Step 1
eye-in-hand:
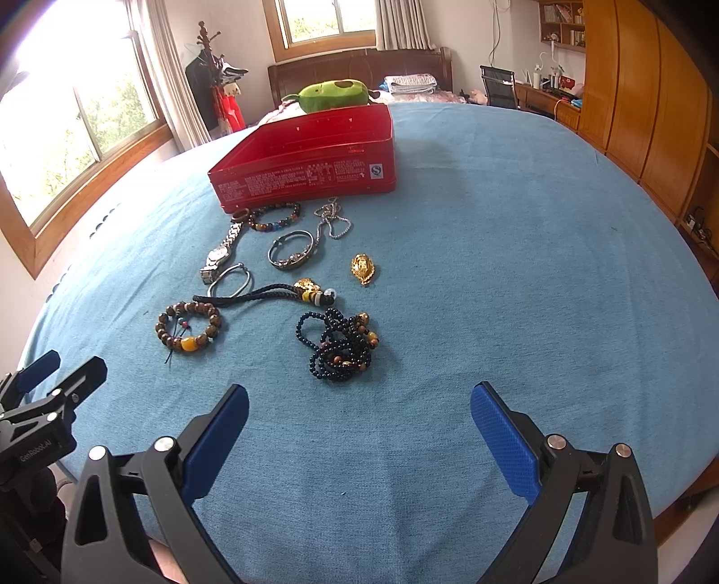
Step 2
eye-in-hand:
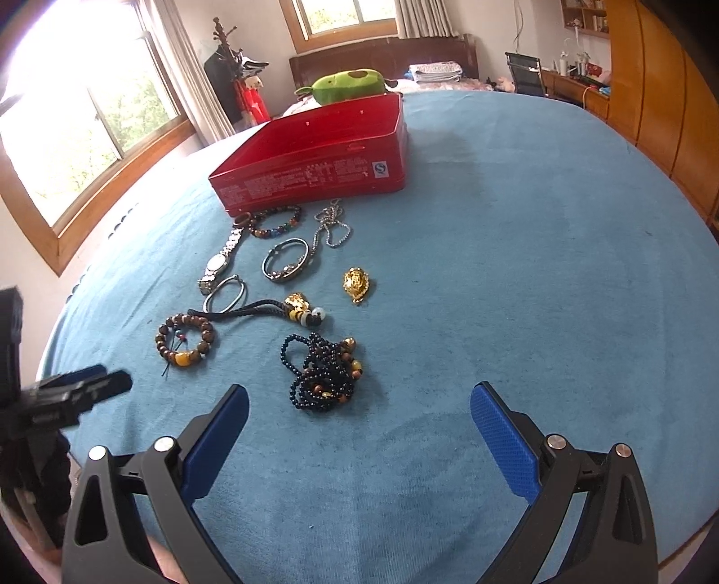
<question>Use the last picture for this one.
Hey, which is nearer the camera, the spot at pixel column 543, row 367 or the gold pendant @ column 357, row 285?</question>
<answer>The spot at pixel column 543, row 367</answer>
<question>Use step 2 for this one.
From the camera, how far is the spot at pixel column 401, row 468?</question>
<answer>136 mm</answer>
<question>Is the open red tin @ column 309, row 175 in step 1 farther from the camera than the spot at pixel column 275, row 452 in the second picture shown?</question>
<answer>Yes</answer>
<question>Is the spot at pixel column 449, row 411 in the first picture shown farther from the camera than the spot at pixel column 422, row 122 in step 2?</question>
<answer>No</answer>
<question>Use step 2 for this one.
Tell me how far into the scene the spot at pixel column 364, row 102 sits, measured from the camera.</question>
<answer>377 mm</answer>
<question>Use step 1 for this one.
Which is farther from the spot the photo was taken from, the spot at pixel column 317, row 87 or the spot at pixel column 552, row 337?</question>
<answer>The spot at pixel column 317, row 87</answer>
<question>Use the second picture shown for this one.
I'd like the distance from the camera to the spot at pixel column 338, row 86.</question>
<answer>507 mm</answer>
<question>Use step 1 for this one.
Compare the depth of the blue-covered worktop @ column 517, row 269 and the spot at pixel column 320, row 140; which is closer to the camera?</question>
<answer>The blue-covered worktop @ column 517, row 269</answer>
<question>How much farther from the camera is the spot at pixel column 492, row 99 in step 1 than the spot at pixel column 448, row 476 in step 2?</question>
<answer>1577 mm</answer>
